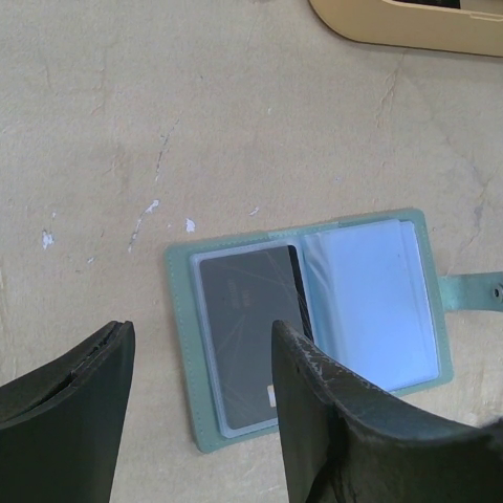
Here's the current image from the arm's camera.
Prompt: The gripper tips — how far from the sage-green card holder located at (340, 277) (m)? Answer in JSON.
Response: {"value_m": 0.121}

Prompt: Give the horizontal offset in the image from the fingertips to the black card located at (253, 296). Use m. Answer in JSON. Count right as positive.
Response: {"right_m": 0.022}

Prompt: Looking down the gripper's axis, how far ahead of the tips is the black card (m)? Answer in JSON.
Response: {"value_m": 0.060}

